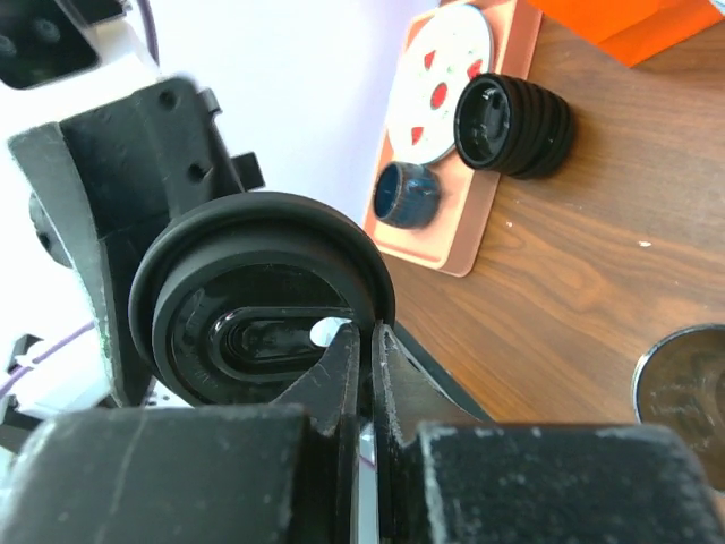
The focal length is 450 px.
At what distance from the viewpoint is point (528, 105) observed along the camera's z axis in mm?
396

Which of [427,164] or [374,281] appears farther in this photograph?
[427,164]

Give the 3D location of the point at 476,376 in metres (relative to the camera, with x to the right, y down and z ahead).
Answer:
(0.120, 0.112, 0.512)

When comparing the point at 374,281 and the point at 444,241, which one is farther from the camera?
the point at 444,241

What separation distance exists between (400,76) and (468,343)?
1.361ft

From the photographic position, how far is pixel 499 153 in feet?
1.355

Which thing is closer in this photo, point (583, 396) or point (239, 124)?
point (583, 396)

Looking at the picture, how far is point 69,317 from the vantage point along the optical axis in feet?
2.021

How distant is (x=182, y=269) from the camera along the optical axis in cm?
12.4

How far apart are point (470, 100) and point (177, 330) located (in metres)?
0.398

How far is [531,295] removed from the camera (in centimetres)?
46.0

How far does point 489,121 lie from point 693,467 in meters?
0.447

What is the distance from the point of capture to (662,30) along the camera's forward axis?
1.145 feet

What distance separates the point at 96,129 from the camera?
0.181m

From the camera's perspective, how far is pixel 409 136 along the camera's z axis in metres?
0.639

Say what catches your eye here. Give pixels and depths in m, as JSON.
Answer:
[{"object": "blue mug", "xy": [406, 193], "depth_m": 0.546}, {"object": "ribbed black cup", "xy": [515, 122], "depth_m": 0.395}]

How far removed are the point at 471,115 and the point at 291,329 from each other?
0.374 m

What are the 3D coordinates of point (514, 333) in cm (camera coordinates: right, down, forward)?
(15.2, 5.8, 47.3)
